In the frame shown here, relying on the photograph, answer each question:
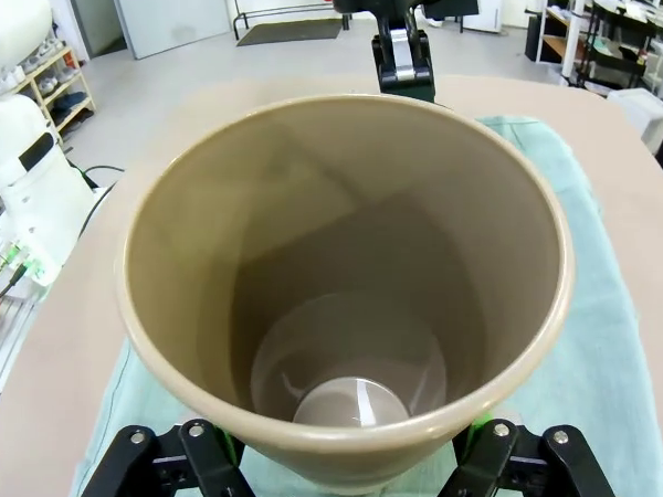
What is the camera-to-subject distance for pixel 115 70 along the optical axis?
325.9 cm

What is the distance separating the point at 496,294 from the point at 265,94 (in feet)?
1.422

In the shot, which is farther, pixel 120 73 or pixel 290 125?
pixel 120 73

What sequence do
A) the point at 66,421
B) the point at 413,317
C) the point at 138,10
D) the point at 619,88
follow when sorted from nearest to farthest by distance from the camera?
the point at 413,317 → the point at 66,421 → the point at 619,88 → the point at 138,10

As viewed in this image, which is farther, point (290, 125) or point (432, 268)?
point (432, 268)

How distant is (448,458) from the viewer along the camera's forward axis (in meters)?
0.172

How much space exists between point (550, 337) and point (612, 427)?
163 millimetres

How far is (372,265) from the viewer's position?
157 mm

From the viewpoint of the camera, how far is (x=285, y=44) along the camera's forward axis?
2954 mm

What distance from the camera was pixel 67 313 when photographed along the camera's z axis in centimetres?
27.5

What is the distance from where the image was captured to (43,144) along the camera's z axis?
399 millimetres

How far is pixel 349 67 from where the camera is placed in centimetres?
248.7

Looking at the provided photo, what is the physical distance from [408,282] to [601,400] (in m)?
0.137

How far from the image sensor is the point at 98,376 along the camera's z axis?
23.4cm

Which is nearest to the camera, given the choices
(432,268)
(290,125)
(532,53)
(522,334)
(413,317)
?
(522,334)

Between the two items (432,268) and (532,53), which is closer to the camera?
(432,268)

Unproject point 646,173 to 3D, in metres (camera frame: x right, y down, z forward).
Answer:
(0.317, -0.077, 0.311)

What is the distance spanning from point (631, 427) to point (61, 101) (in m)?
3.417

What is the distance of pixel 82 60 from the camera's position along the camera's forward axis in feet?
12.043

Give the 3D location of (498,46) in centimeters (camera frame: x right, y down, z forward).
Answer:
(130.3, -159.6, 269.2)

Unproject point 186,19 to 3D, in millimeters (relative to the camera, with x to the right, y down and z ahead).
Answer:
(-1385, -2165, 3194)

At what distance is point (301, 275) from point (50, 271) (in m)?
0.496

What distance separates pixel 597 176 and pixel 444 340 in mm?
278
